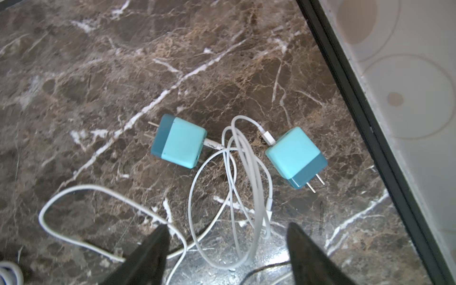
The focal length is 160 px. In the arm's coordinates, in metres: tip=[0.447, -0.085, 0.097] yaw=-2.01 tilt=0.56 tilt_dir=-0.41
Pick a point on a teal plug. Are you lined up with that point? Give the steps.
Teal plug: at (179, 138)
Spot straight below the gripper: (229, 198)
Error right in the image ~ -0.050 m
Error up in the image ~ 0.059 m
Image right, in the arm's axes = (cos(yaw), sin(yaw)) = (cos(-2.01), sin(-2.01)) = (-0.425, -0.905)
Image up, in the arm's axes = (-sin(yaw), cos(yaw)) = (0.905, -0.425)
Move = error right * image right + error up * image up = -0.050 * (-0.425, -0.905) + 0.059 * (0.905, -0.425) = (0.075, 0.020) m
New position = tip + move = (0.447, -0.085) + (0.075, 0.020) = (0.522, -0.065) m
Length of the move = sqrt(0.075**2 + 0.020**2) = 0.078 m
Lined up (within 0.02 m)? 0.078 >= 0.02, so no
